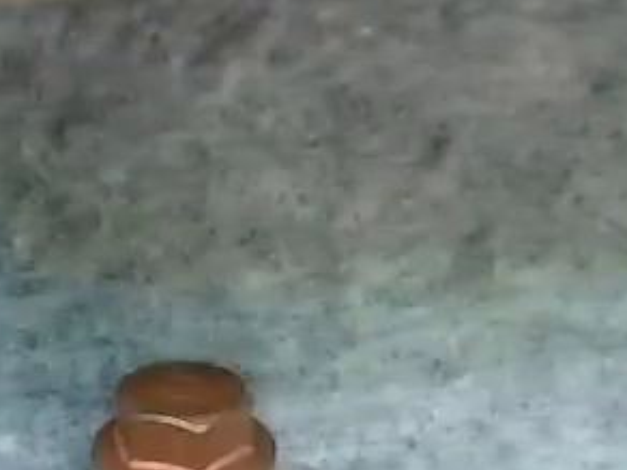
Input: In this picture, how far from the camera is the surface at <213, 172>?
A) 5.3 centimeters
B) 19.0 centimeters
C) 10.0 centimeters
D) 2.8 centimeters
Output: C
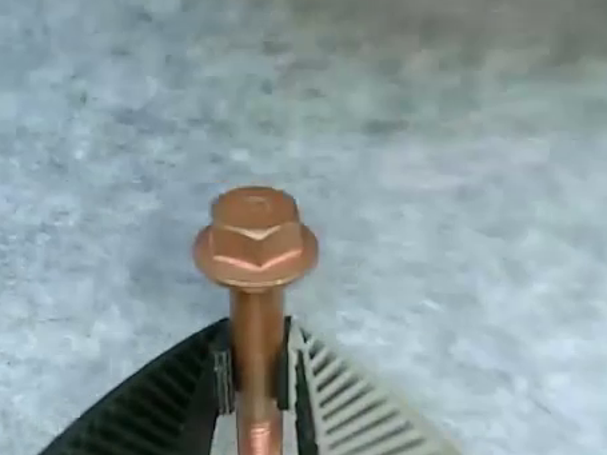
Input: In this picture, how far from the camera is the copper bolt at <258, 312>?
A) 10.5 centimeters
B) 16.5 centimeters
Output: A
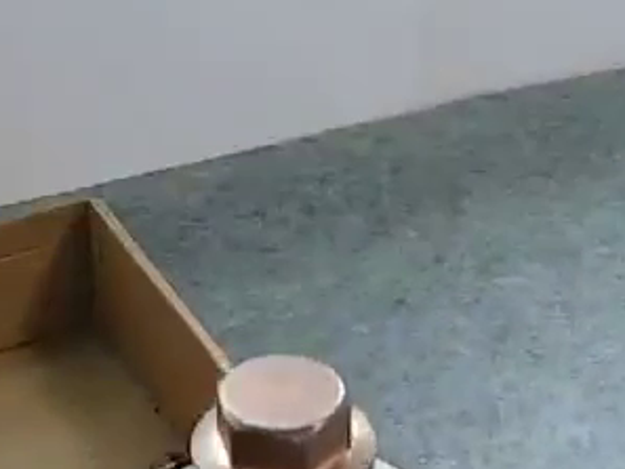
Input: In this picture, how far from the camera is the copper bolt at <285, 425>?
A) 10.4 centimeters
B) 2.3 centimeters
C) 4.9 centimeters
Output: A
